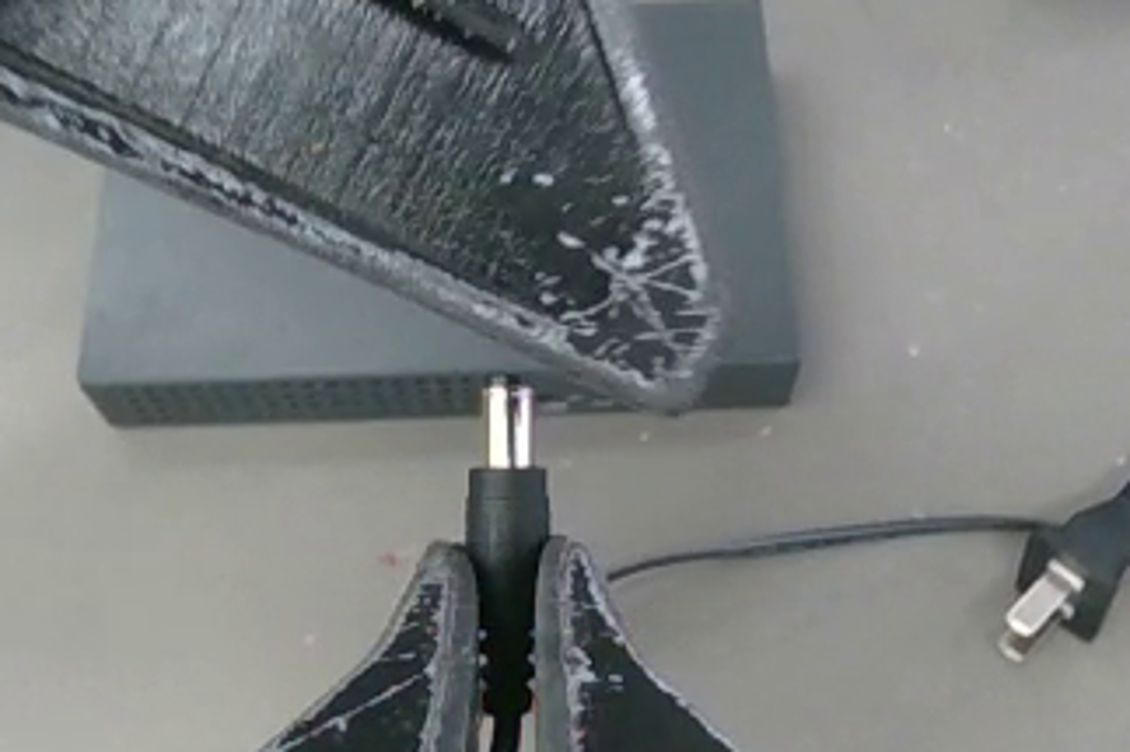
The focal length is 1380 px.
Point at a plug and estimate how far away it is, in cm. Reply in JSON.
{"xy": [1079, 561], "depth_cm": 27.7}
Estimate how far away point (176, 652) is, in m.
0.298
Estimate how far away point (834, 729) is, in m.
0.287
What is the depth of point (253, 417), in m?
0.316
